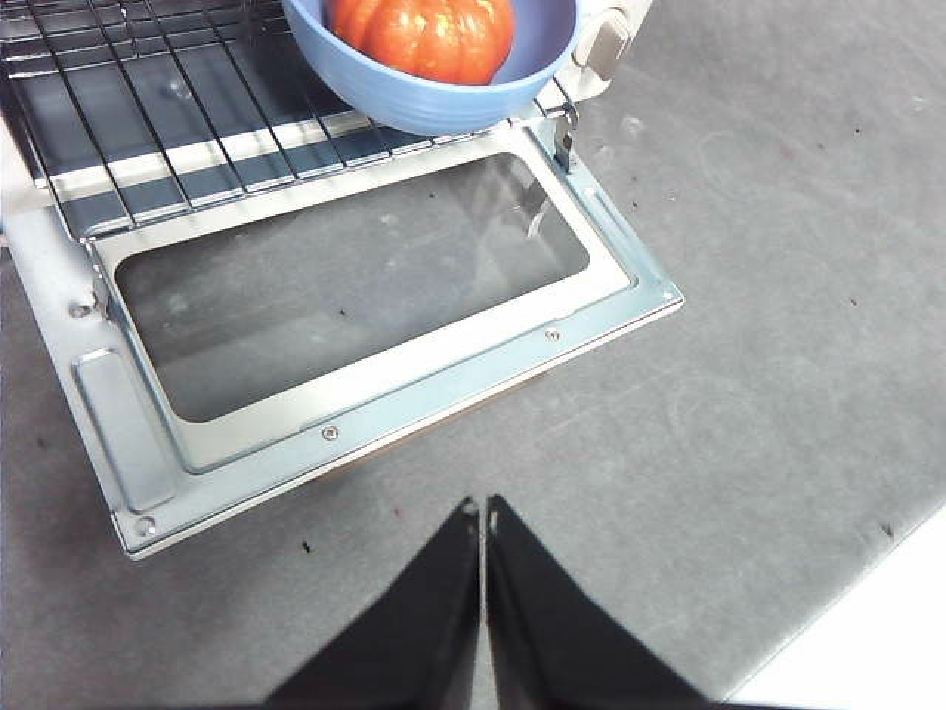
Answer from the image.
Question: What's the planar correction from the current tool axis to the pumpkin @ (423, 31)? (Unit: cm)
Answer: 2.7 centimetres left, 10.0 centimetres up

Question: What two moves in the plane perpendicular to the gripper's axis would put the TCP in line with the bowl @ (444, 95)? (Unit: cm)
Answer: 1.7 centimetres left, 7.4 centimetres up

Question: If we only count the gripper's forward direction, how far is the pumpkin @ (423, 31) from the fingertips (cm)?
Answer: 21.7 centimetres

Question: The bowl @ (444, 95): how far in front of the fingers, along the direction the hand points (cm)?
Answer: 19.0 centimetres

